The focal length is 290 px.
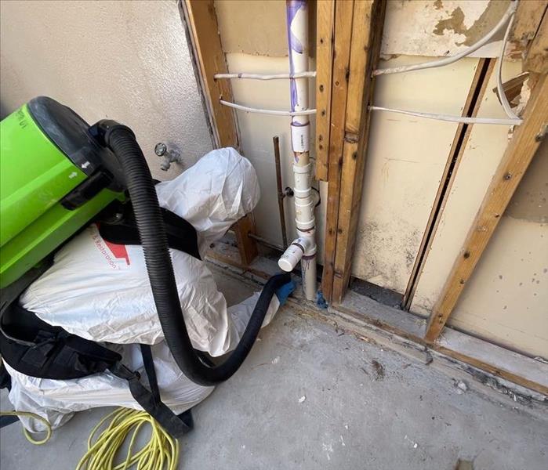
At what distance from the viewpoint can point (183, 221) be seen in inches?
35.0

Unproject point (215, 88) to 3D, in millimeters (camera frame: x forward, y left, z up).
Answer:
(1047, 211, 531)

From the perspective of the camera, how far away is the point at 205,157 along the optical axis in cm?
97

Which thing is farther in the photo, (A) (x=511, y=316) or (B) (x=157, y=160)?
(B) (x=157, y=160)

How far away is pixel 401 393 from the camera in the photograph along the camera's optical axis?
1.12 m

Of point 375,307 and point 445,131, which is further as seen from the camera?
point 375,307

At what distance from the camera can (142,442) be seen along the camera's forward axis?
1.13m

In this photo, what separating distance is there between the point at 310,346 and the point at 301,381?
156mm

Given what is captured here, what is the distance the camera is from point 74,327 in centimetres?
80

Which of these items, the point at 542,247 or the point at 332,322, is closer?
the point at 542,247

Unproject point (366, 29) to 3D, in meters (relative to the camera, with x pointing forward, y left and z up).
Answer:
(0.64, -0.21, 0.46)

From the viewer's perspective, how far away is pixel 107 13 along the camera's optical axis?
1.09m

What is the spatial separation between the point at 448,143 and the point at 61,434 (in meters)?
1.76

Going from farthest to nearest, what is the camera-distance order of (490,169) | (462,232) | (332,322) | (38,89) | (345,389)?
1. (38,89)
2. (332,322)
3. (345,389)
4. (462,232)
5. (490,169)

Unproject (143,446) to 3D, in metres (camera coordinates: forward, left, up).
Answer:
(1.12, 0.51, -0.82)

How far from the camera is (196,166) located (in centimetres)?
94

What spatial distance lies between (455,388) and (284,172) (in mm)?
1074

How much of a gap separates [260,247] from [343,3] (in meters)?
1.19

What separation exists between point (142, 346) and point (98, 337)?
0.20 meters

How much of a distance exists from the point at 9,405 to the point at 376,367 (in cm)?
164

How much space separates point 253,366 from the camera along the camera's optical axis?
1281 millimetres

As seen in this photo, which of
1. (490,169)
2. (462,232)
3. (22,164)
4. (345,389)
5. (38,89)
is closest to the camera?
(22,164)

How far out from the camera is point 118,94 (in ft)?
4.47
